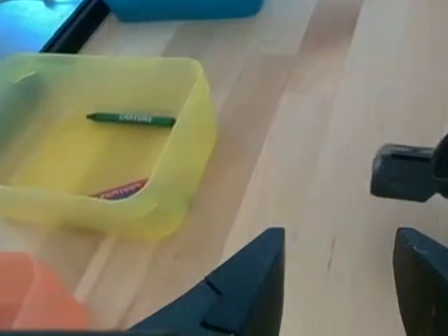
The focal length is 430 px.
Operator: is the camera less than 0.2 m away from the green crayon located at (134, 119)
Return a boolean.
Robot: false
Operator: depth of point (267, 36)
Robot: 0.44 m
Operator: For this image, determine the depth of point (271, 195).
Robot: 0.32 m
Operator: Work out whether point (12, 115) or point (354, 200) is the more distant one.
Robot: point (12, 115)
Operator: Using depth, how far is the green crayon located at (134, 119) from point (271, 195)?
Robot: 0.15 m
Operator: depth check: point (77, 117) vs point (343, 142), which is farther
Robot: point (77, 117)
Operator: Guess how far point (70, 98) is from the lens.
Robot: 0.42 m
